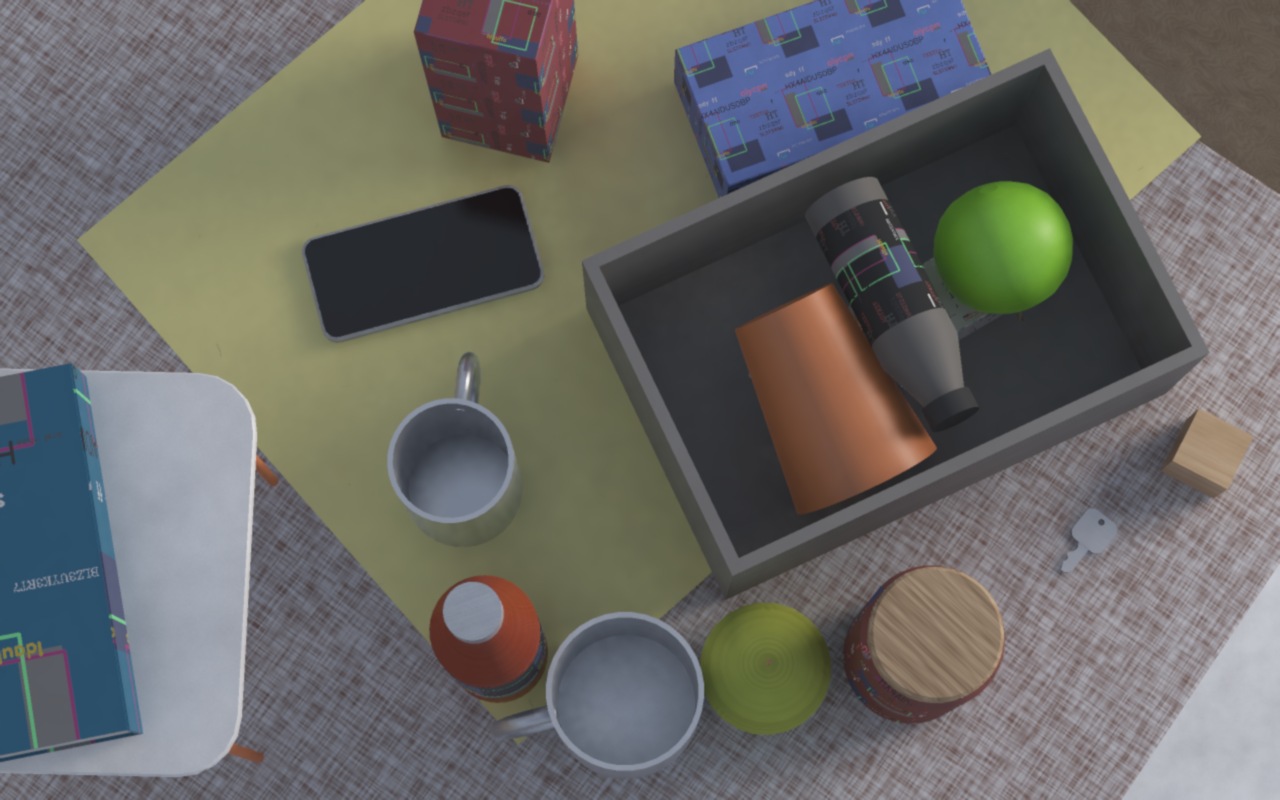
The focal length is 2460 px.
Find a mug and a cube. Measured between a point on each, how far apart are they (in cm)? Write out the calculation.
Mug: pixel (456, 466), depth ≈ 150.0 cm
Cube: pixel (1206, 453), depth ≈ 146.9 cm
Gap in the image plane ≈ 45.0 cm
Depth gap = 150.0 - 146.9 = 3.1 cm
Total distance = sqrt(gap in the image plane^2 + depth gap^2) = sqrt(45.0^2 + 3.1^2) = 45.1 cm
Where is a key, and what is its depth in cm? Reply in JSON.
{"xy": [1089, 537], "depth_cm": 149.3}
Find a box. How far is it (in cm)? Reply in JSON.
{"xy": [499, 70], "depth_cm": 138.2}
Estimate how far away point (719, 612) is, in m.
1.488
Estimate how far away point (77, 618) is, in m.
1.228
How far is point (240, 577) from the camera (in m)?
1.266
